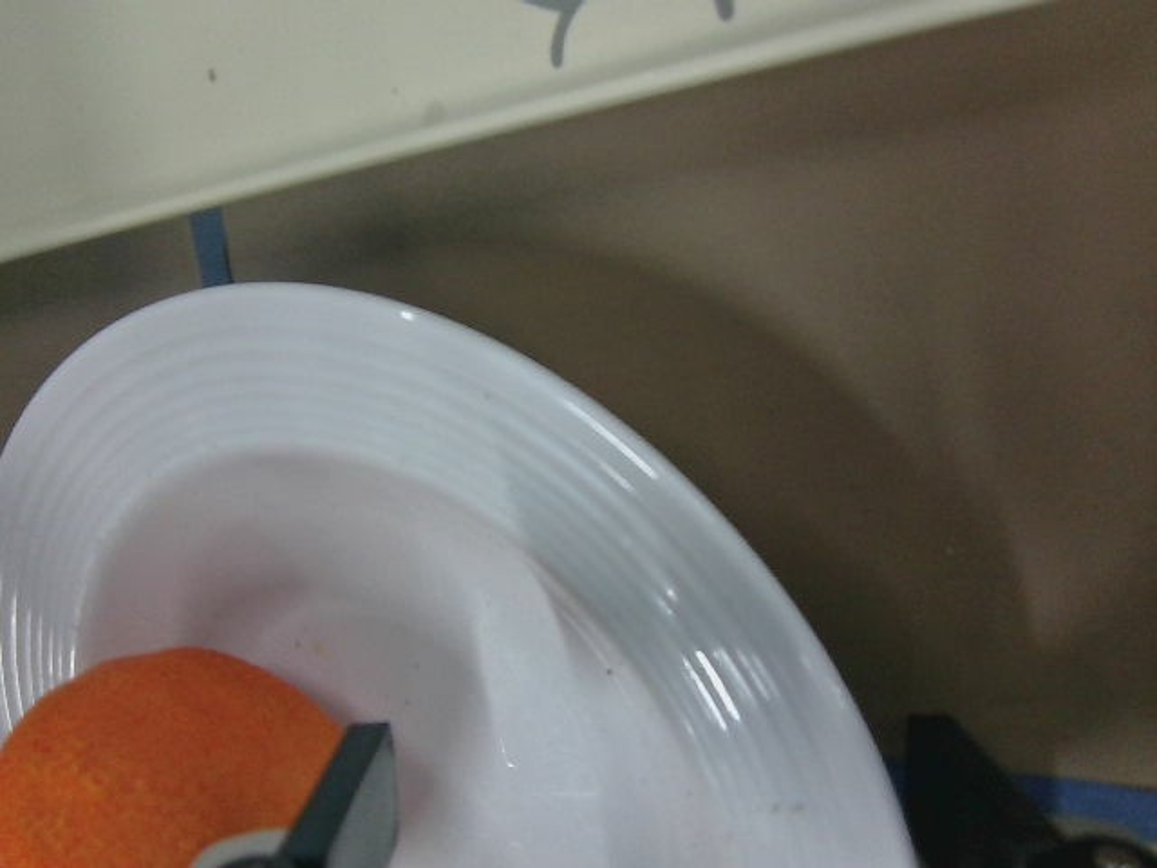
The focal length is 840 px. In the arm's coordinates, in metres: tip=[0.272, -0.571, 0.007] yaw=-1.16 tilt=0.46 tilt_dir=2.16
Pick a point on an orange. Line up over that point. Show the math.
Orange: pixel (163, 754)
Spot straight below the gripper: (645, 742)
Error right in the image ≈ -0.077 m
Error up in the image ≈ 0.003 m
Image right, in the arm's axes = (cos(yaw), sin(yaw)) = (cos(-1.16), sin(-1.16)) = (0.399, -0.917)
Image up, in the arm's axes = (-sin(yaw), cos(yaw)) = (0.917, 0.399)
Move = error right × image right + error up × image up = -0.077 × (0.399, -0.917) + 0.003 × (0.917, 0.399) = (-0.028, 0.072) m
New position = tip + move = (0.272, -0.571) + (-0.028, 0.072) = (0.244, -0.499) m
Distance to move = √((-0.028)² + 0.072²) = 0.077 m
Lined up to begin with (within 0.02 m)? 0.077 ≥ 0.02, so no
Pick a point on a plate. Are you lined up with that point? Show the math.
Plate: pixel (319, 483)
Spot straight below the gripper: (645, 742)
Error right in the image ≈ -0.064 m
Error up in the image ≈ 0.048 m
Image right, in the arm's axes = (cos(yaw), sin(yaw)) = (cos(-1.16), sin(-1.16)) = (0.399, -0.917)
Image up, in the arm's axes = (-sin(yaw), cos(yaw)) = (0.917, 0.399)
Move = error right × image right + error up × image up = -0.064 × (0.399, -0.917) + 0.048 × (0.917, 0.399) = (0.018, 0.078) m
New position = tip + move = (0.272, -0.571) + (0.018, 0.078) = (0.290, -0.493) m
Distance to move = √(0.018² + 0.078²) = 0.080 m
Lined up (within 0.02 m)? 0.080 ≥ 0.02, so no
